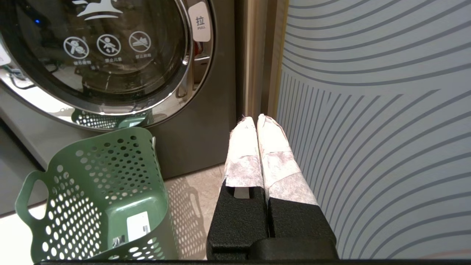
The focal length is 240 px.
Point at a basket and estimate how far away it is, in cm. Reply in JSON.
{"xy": [106, 191], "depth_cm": 82.0}
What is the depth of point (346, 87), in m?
0.246
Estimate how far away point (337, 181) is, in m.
0.304
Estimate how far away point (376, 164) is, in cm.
23.4
